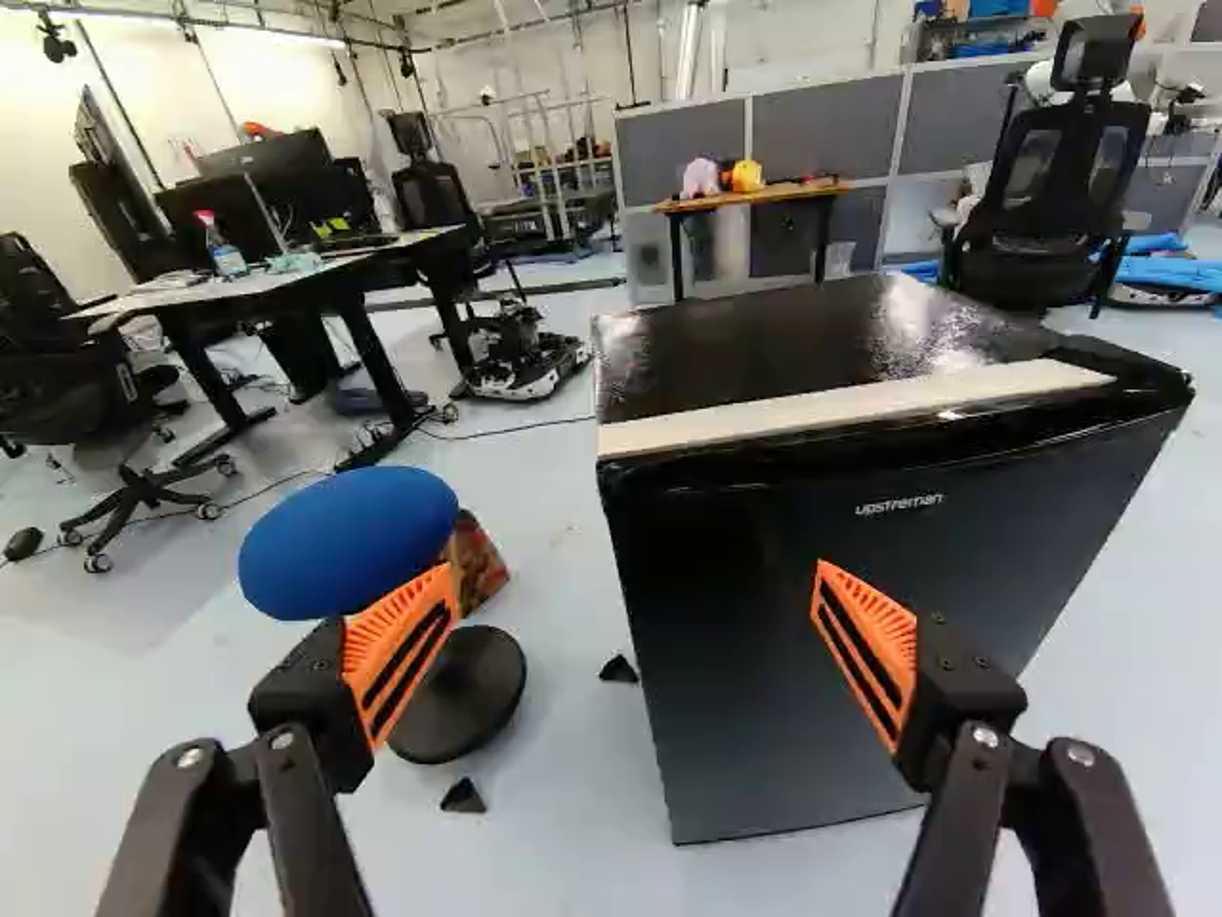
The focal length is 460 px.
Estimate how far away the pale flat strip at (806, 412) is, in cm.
37.6
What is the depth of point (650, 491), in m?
0.333
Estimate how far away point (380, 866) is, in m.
0.792
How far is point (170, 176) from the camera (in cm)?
408.8
